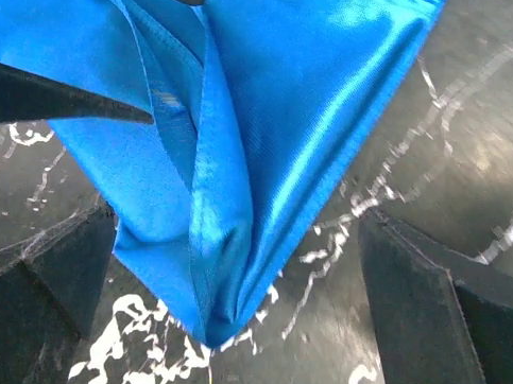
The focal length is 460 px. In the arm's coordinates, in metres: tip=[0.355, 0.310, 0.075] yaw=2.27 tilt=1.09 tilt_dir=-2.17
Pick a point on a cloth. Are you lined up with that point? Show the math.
Cloth: at (263, 72)
Going straight down, the gripper lands at: (293, 219)
Offset right in the image ~ -0.012 m
Offset up in the image ~ 0.066 m
Image right, in the arm's axes = (cos(yaw), sin(yaw)) = (cos(2.27), sin(2.27)) = (-0.644, 0.765)
Image up, in the arm's axes = (-sin(yaw), cos(yaw)) = (-0.765, -0.644)
Move = offset right * image right + offset up * image up = -0.012 * (-0.644, 0.765) + 0.066 * (-0.765, -0.644) = (-0.043, -0.052) m
Target = tip + move = (0.355, 0.310) + (-0.043, -0.052) = (0.312, 0.258) m
Distance to move = sqrt((-0.043)**2 + (-0.052)**2) = 0.067 m
Lined up (within 0.02 m)? 0.067 >= 0.02, so no
